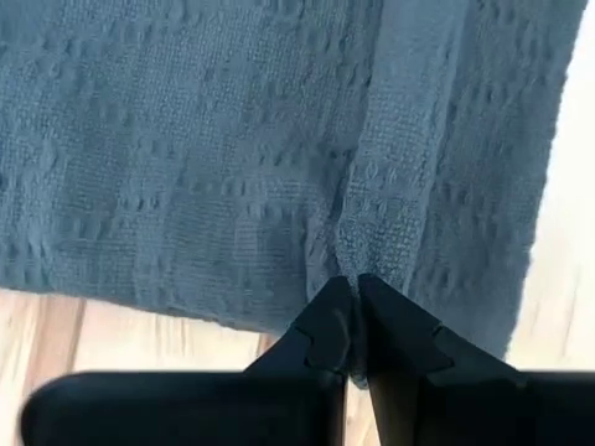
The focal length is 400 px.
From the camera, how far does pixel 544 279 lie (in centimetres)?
15.9

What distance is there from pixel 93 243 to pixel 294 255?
7.0 cm

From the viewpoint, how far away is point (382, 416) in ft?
0.26

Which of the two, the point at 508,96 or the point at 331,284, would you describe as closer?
the point at 331,284

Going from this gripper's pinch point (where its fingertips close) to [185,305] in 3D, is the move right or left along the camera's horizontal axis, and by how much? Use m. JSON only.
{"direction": "left", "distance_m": 0.056}

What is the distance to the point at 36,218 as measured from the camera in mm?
141

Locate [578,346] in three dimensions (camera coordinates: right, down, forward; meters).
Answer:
(0.118, 0.052, 0.160)

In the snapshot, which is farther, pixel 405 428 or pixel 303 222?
pixel 303 222

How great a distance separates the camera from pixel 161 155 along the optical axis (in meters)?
0.14

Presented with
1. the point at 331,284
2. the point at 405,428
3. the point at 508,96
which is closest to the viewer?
the point at 405,428

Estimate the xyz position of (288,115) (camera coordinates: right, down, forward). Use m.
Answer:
(-0.003, -0.037, 0.140)

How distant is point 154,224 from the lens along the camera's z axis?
14.1 centimetres

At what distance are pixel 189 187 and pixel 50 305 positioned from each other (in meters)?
0.08

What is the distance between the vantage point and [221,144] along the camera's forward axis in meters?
0.14

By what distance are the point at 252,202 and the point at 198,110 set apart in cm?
3.8

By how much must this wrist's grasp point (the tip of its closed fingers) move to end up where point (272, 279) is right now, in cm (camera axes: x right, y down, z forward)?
(-2.5, -0.1, 2.8)

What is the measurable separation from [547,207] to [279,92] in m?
0.12

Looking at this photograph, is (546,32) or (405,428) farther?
(546,32)

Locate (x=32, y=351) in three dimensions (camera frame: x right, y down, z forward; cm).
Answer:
(-10.8, 5.2, 16.8)

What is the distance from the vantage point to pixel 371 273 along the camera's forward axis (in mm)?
114

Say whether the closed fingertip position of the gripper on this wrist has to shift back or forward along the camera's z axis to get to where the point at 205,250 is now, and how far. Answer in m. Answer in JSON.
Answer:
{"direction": "forward", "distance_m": 0.031}

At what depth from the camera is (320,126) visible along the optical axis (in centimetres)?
13.8

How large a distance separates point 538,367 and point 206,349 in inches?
5.42

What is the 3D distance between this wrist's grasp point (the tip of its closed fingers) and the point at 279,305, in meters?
0.04

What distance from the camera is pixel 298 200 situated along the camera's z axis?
0.13 metres

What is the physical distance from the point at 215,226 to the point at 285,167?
0.03 metres

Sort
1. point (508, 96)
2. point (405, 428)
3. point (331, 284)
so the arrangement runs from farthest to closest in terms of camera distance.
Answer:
point (508, 96), point (331, 284), point (405, 428)
